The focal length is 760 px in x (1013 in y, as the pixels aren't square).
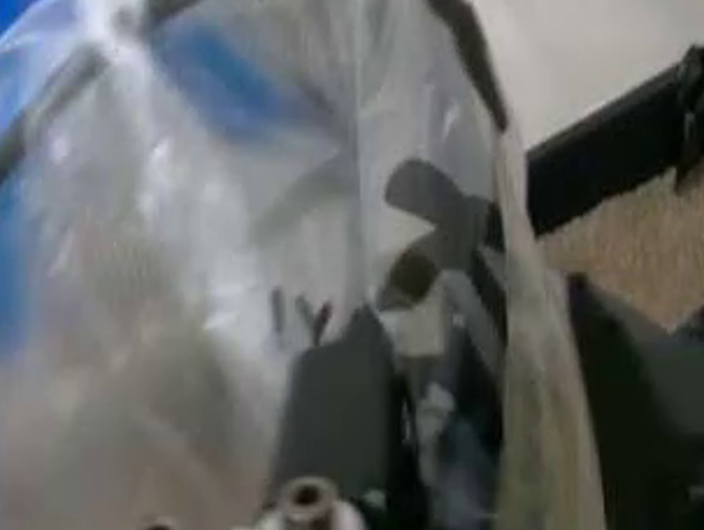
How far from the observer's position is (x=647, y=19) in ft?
1.417

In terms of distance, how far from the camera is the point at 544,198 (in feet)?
1.657

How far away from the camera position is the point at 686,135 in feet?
1.429

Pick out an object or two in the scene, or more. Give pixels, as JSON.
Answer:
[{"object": "bag", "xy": [210, 238]}]

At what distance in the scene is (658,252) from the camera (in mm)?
447

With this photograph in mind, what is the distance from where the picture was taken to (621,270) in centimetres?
45.9
